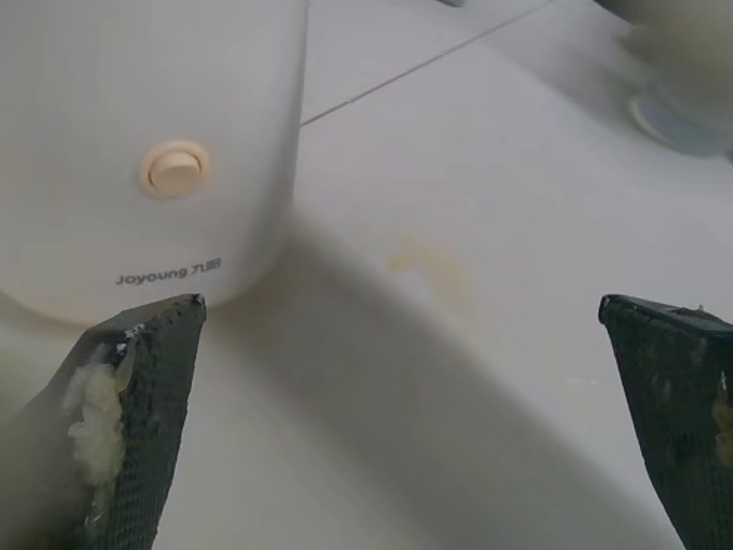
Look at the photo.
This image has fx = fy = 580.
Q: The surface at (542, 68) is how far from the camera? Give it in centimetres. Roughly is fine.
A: It's roughly 46 cm from the lens.
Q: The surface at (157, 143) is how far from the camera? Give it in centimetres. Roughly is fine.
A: It's roughly 16 cm from the lens.
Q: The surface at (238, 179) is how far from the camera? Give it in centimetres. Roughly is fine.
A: It's roughly 19 cm from the lens.
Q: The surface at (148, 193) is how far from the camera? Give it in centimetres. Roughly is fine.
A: It's roughly 17 cm from the lens.
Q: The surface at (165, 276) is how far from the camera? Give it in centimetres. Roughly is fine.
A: It's roughly 20 cm from the lens.
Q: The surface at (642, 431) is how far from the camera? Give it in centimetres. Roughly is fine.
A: It's roughly 9 cm from the lens.
